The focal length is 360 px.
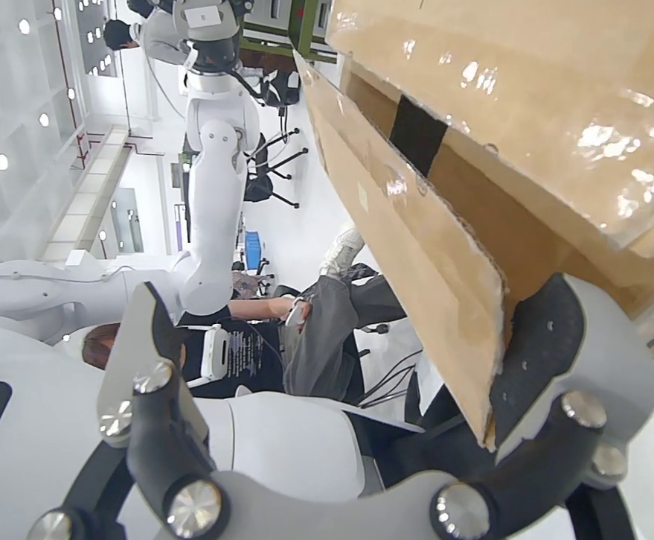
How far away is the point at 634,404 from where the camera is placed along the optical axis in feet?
0.222

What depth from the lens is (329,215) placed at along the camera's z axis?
2628mm

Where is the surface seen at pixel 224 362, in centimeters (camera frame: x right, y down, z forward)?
(-34.2, 30.8, 118.9)

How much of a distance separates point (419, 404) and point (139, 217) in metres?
5.844

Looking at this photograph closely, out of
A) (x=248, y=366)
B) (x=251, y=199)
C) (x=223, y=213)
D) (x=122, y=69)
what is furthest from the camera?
(x=122, y=69)

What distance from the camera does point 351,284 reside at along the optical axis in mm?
1035

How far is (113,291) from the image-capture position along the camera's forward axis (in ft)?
2.023

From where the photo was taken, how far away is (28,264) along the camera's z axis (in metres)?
0.555

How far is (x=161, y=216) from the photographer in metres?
5.750

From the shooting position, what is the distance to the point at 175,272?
0.672m

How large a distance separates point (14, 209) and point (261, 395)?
5.808 metres

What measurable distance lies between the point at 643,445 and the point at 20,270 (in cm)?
77.2

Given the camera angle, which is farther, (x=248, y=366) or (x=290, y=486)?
(x=248, y=366)

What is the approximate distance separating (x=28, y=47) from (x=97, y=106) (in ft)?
3.830

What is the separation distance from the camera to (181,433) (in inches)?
2.93

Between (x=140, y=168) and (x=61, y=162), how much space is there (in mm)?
1154

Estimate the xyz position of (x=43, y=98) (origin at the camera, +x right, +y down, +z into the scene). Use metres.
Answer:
(-4.083, -2.449, 5.034)

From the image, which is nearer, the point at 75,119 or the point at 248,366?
the point at 248,366

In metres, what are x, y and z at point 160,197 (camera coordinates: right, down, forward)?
(-2.660, -1.131, 5.721)

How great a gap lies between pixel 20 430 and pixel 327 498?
0.363m

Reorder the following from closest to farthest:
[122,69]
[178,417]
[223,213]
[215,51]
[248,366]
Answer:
[178,417] → [215,51] → [223,213] → [248,366] → [122,69]

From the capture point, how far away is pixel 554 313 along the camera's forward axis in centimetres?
8.5

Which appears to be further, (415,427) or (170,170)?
(170,170)
